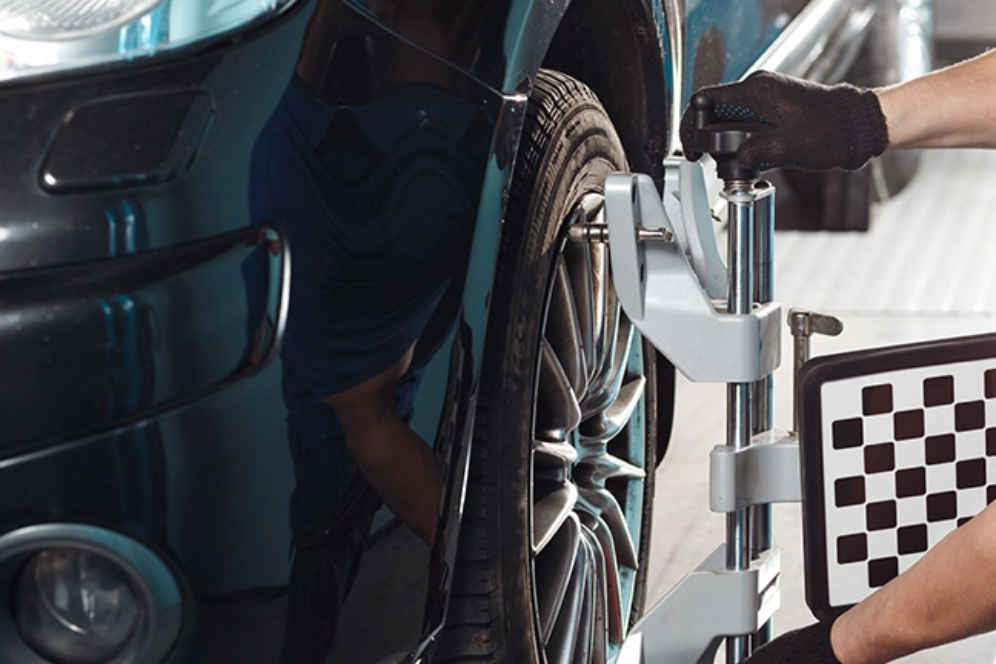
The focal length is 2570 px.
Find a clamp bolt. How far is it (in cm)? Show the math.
Position in the image: (804, 341)
Endpoints: (793, 431), (815, 314)
Apparent span = √((815 - 793)² + (431 - 314)²) = 119 px
Physical span ≈ 10.4 cm
Depth = focal length × physical span / apparent span = 2570 × 10.4 / 119 = 224.6 cm
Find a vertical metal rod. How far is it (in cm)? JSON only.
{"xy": [737, 420], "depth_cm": 219.5}
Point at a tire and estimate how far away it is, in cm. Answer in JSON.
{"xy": [531, 526], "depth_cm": 213.4}
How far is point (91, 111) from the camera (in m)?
1.721
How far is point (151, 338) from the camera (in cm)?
172.5
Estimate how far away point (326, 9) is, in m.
1.811
